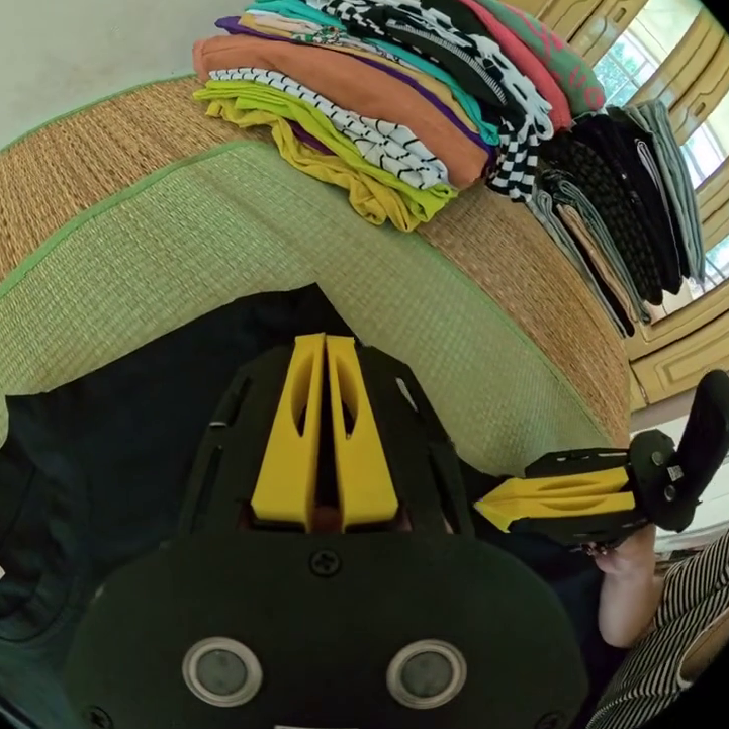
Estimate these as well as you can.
pixel [137, 208] ↔ pixel [492, 154] distance (centimetres)	32.0
pixel [409, 469] camera distance (centimetres)	7.4
depth of pixel [210, 160] (centimetres)	20.3
depth at pixel [538, 274] (centimetres)	39.7
camera range to pixel [492, 154] (centimetres)	21.2
distance camera to pixel [137, 208] (centimetres)	15.9
depth of pixel [351, 189] (centimetres)	23.4
